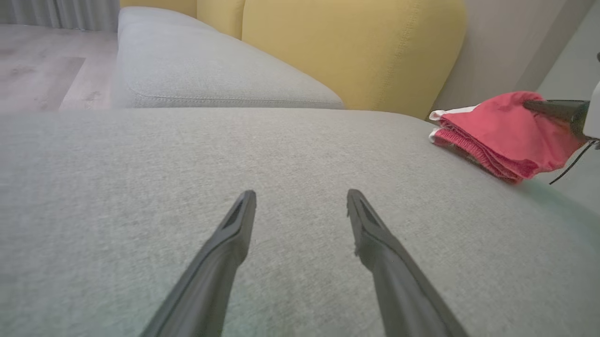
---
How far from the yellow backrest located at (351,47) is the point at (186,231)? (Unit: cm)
73.7 cm
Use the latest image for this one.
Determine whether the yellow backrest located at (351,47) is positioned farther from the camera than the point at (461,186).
yes
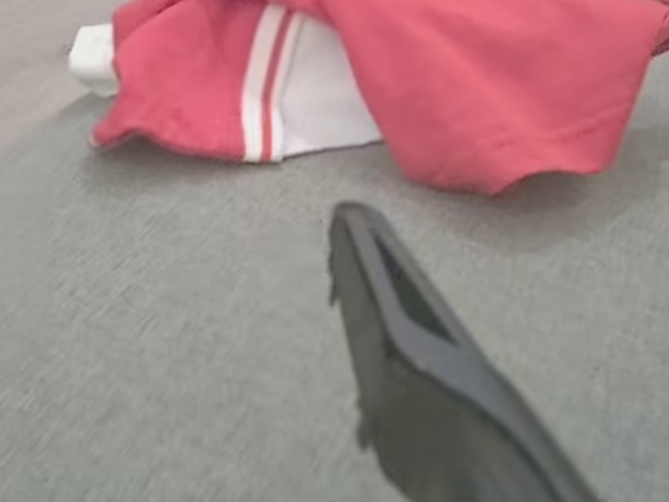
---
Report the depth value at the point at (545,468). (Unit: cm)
7.3 cm
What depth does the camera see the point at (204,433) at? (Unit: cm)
21.4 cm
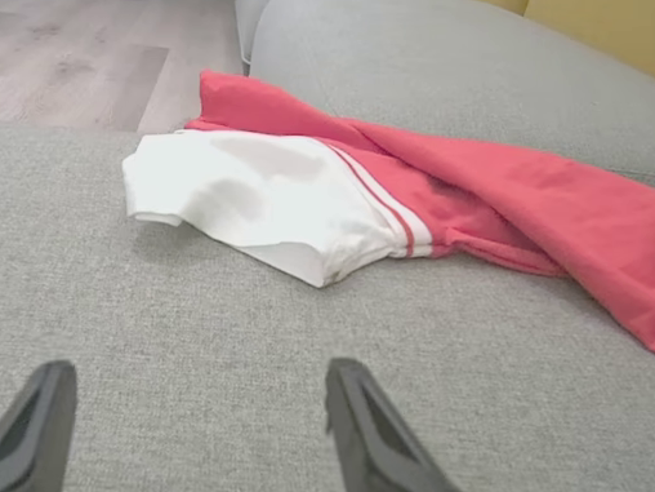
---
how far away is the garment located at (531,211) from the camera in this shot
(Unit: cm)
30.4 cm
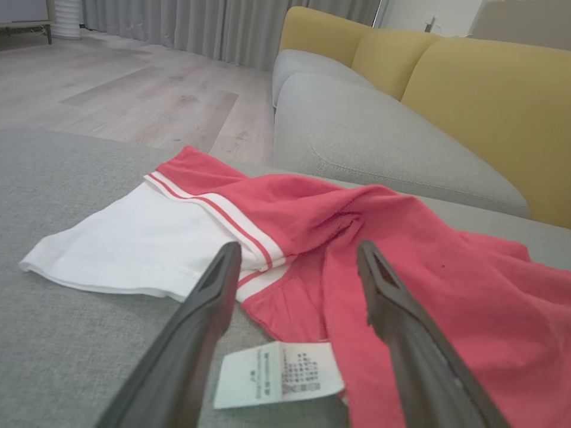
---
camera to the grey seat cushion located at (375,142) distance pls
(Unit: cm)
63.8 cm
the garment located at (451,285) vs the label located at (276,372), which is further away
the garment
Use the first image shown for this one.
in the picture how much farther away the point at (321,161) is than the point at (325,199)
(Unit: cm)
4.5 cm
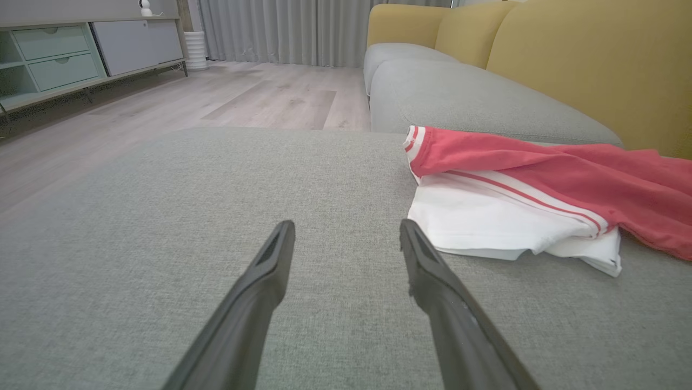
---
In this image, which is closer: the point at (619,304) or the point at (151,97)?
the point at (619,304)
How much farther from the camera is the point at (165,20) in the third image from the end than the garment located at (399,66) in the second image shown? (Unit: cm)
244.0 cm
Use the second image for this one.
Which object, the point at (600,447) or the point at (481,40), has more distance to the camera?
the point at (481,40)
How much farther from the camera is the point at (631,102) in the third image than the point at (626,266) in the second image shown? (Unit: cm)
55.7 cm
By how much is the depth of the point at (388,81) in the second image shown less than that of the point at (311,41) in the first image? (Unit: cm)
52.7 cm
